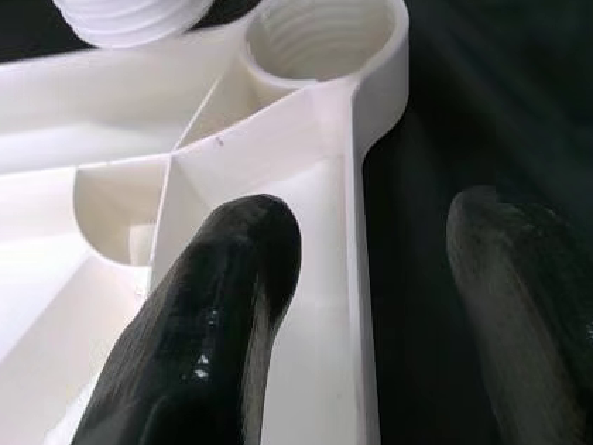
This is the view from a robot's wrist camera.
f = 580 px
what is distance of the open corner socket @ (322, 34) to the camera
(Unit: cm) Just the number.

22.7

Estimate the camera's range to the surface at (254, 173). (Unit: cm) Just the number.

19.0

Which is closer: the surface at (204, 307), the surface at (500, 4)?

surface at (204, 307)

